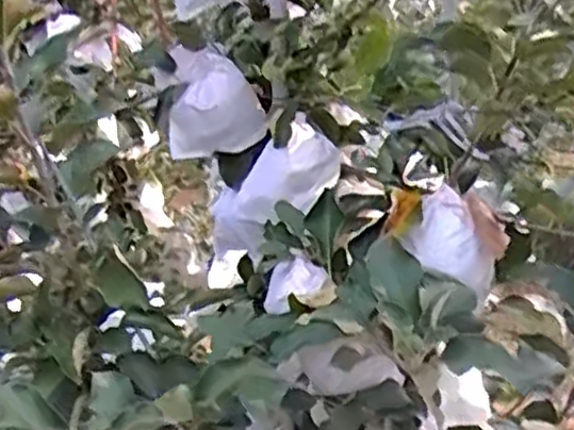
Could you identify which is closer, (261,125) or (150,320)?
(150,320)

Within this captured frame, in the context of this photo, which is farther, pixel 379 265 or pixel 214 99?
pixel 214 99

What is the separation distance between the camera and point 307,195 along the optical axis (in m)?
0.995

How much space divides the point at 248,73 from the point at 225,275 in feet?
2.370

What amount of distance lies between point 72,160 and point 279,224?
10.35 inches

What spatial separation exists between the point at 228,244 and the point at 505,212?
1.332 ft

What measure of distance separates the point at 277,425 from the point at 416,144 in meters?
0.478

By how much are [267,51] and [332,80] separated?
0.300ft

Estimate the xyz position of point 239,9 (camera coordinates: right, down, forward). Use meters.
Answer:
(-0.065, -0.278, 1.063)

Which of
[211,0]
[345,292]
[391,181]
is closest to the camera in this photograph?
[345,292]

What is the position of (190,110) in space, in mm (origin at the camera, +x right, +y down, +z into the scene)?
(-129, -139, 1042)

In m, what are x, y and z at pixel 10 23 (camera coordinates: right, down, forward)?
(-0.268, -0.185, 0.756)

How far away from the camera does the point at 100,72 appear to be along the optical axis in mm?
1501

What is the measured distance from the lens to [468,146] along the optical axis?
807mm

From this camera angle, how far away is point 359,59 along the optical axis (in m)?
1.013

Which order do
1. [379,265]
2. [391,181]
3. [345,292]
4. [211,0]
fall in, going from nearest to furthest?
[379,265] < [345,292] < [391,181] < [211,0]

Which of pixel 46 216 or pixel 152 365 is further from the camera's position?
pixel 152 365

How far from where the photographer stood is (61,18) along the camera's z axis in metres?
1.573

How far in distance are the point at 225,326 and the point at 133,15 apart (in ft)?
2.705

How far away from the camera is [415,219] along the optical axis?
2.704 feet

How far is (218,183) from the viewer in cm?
119.1

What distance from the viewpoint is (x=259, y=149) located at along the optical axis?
1.037m

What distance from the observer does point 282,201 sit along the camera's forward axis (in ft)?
3.153
